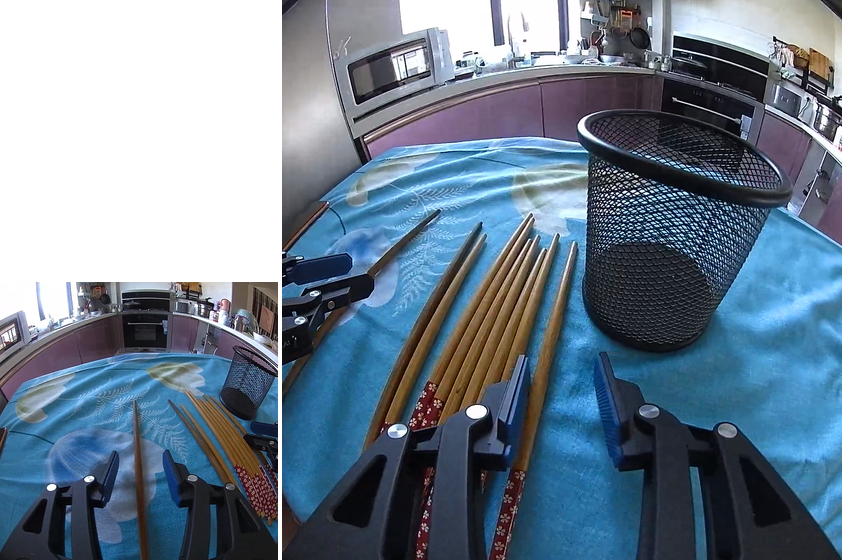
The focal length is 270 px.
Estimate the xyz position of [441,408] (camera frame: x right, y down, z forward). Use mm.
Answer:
(-58, 62, 107)

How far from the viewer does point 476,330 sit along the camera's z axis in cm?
13.9

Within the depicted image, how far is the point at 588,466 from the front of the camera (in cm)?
9.3

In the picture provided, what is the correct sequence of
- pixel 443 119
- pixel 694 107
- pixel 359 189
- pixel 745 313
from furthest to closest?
1. pixel 694 107
2. pixel 443 119
3. pixel 359 189
4. pixel 745 313

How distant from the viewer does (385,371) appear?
12.3 centimetres

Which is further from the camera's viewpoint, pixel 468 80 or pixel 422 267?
pixel 468 80

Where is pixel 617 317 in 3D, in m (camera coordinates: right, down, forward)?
(0.027, 0.019, 0.128)

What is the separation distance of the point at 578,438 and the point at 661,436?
0.168 ft

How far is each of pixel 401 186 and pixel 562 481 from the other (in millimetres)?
344

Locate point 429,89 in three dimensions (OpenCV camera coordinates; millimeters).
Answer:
(-453, -679, 658)

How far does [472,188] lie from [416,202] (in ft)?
0.209

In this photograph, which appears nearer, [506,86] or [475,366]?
[475,366]

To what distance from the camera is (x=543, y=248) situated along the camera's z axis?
182 millimetres

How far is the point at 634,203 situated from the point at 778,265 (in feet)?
0.603

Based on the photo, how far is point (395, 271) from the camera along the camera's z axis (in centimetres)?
17.7

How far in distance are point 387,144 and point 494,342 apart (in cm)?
72.7

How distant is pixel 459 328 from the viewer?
0.454 feet

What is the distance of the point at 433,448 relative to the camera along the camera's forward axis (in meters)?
0.058

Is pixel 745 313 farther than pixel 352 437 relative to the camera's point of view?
Yes

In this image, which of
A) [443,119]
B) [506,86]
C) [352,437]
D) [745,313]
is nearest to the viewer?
[352,437]

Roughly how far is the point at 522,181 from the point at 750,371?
9.75 inches

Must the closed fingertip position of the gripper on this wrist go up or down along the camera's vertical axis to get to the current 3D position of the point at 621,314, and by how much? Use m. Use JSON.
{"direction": "up", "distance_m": 0.029}

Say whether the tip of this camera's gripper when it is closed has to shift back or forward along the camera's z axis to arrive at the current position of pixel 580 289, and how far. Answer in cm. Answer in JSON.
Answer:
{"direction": "forward", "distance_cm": 3.3}

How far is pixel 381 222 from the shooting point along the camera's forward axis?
225mm

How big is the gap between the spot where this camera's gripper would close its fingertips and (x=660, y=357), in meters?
0.051

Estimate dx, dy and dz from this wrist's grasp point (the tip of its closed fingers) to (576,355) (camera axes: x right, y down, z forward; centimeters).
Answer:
(0.7, -0.7, 0.4)

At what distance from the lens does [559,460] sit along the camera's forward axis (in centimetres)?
9.5
